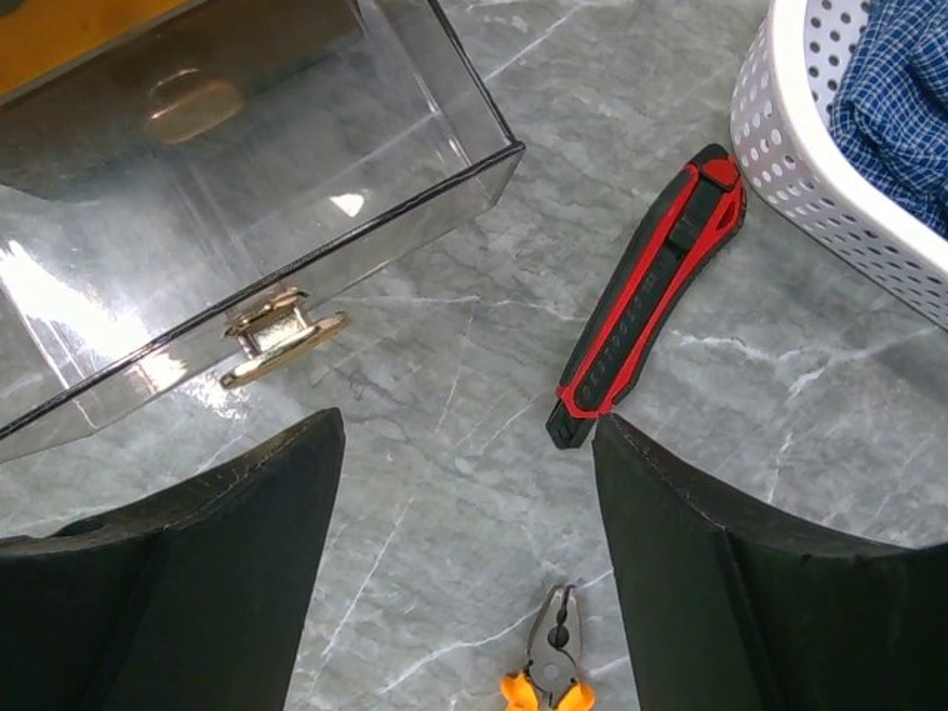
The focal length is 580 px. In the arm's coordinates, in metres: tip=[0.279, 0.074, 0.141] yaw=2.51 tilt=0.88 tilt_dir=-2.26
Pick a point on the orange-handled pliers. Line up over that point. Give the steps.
Orange-handled pliers: at (548, 682)
Spot straight below the gripper: (456, 390)
Offset right in the image ≈ 0.044 m
Offset up in the image ≈ -0.140 m
Image right, in the arm's axes = (cos(yaw), sin(yaw)) = (cos(2.51), sin(2.51)) = (-0.807, 0.590)
Image up, in the arm's axes = (-sin(yaw), cos(yaw)) = (-0.590, -0.807)
Move = offset right × image right + offset up × image up = 0.044 × (-0.807, 0.590) + (-0.140) × (-0.590, -0.807) = (0.047, 0.139) m
New position = tip + move = (0.279, 0.074) + (0.047, 0.139) = (0.326, 0.213) m
Length of the move = √(0.047² + 0.139²) = 0.147 m
Lined up already (within 0.02 m)? 0.147 ≥ 0.02, so no
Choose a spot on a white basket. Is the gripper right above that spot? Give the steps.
White basket: at (802, 51)
Spot straight below the gripper: (456, 390)
Offset right in the image ≈ 0.119 m
Offset up in the image ≈ 0.123 m
Image right, in the arm's axes = (cos(yaw), sin(yaw)) = (cos(2.51), sin(2.51)) = (-0.807, 0.590)
Image up, in the arm's axes = (-sin(yaw), cos(yaw)) = (-0.590, -0.807)
Move = offset right × image right + offset up × image up = 0.119 × (-0.807, 0.590) + 0.123 × (-0.590, -0.807) = (-0.169, -0.029) m
New position = tip + move = (0.279, 0.074) + (-0.169, -0.029) = (0.110, 0.045) m
Length of the move = √((-0.169)² + (-0.029)²) = 0.171 m
Lined up (within 0.02 m)? 0.171 ≥ 0.02, so no
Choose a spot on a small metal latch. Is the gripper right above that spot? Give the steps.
Small metal latch: at (277, 332)
Spot straight below the gripper: (456, 390)
Offset right in the image ≈ -0.051 m
Offset up in the image ≈ 0.024 m
Image right, in the arm's axes = (cos(yaw), sin(yaw)) = (cos(2.51), sin(2.51)) = (-0.807, 0.590)
Image up, in the arm's axes = (-sin(yaw), cos(yaw)) = (-0.590, -0.807)
Move = offset right × image right + offset up × image up = -0.051 × (-0.807, 0.590) + 0.024 × (-0.590, -0.807) = (0.027, -0.049) m
New position = tip + move = (0.279, 0.074) + (0.027, -0.049) = (0.306, 0.025) m
Length of the move = √(0.027² + (-0.049)²) = 0.056 m
Lined up (within 0.02 m)? 0.056 ≥ 0.02, so no
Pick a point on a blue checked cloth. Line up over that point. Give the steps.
Blue checked cloth: at (890, 107)
Spot straight below the gripper: (456, 390)
Offset right in the image ≈ 0.198 m
Offset up in the image ≈ 0.130 m
Image right, in the arm's axes = (cos(yaw), sin(yaw)) = (cos(2.51), sin(2.51)) = (-0.807, 0.590)
Image up, in the arm's axes = (-sin(yaw), cos(yaw)) = (-0.590, -0.807)
Move = offset right × image right + offset up × image up = 0.198 × (-0.807, 0.590) + 0.130 × (-0.590, -0.807) = (-0.236, 0.012) m
New position = tip + move = (0.279, 0.074) + (-0.236, 0.012) = (0.043, 0.086) m
Length of the move = √((-0.236)² + 0.012²) = 0.236 m
Lined up already (within 0.02 m)? 0.236 ≥ 0.02, so no
